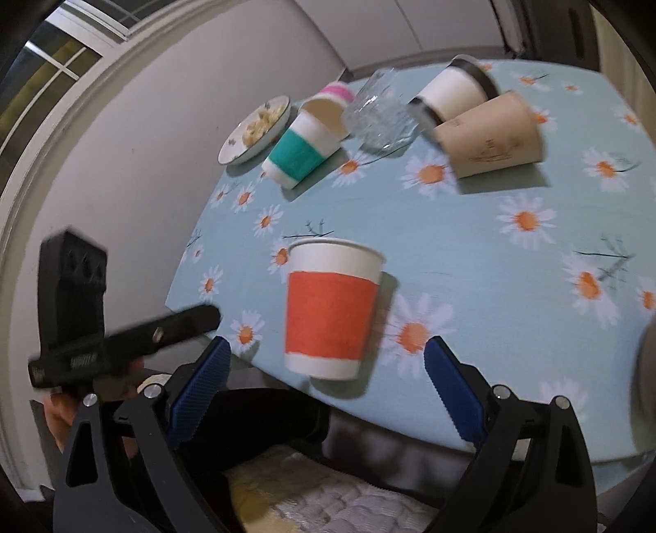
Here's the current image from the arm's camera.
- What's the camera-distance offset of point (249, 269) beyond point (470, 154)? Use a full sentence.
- The additional distance from the camera to point (249, 269), beyond point (470, 154), is 15.4 cm.
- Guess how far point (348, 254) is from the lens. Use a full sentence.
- The z-distance from the camera to point (348, 254) is 16.2 cm.
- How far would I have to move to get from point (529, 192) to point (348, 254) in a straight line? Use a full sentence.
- Going straight from point (529, 192) to point (348, 254) covers 17.1 cm.
